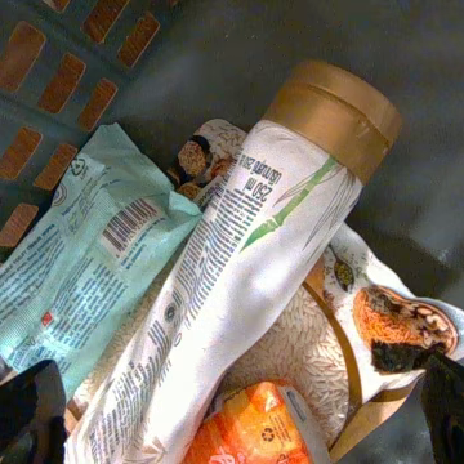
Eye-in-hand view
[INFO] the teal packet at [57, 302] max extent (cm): 11.1
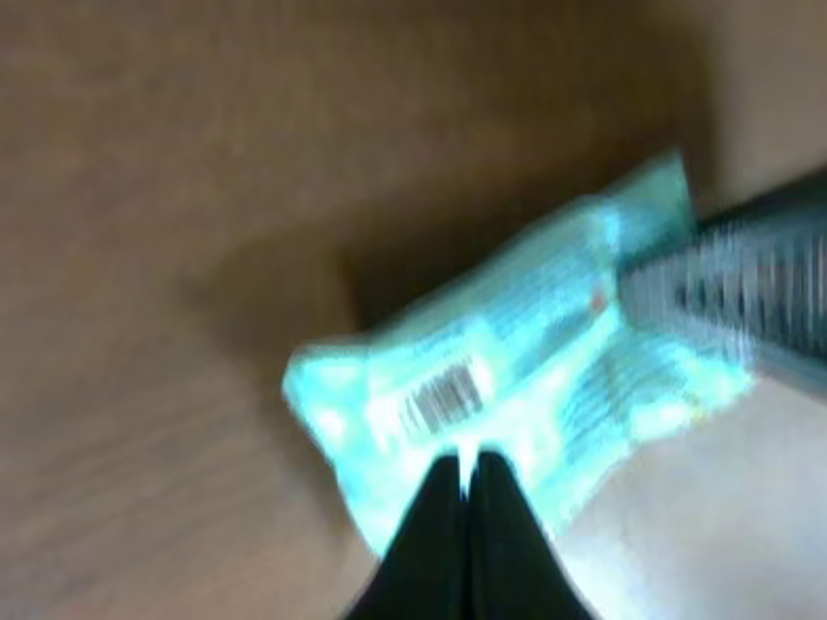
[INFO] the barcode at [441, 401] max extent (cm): 2.0
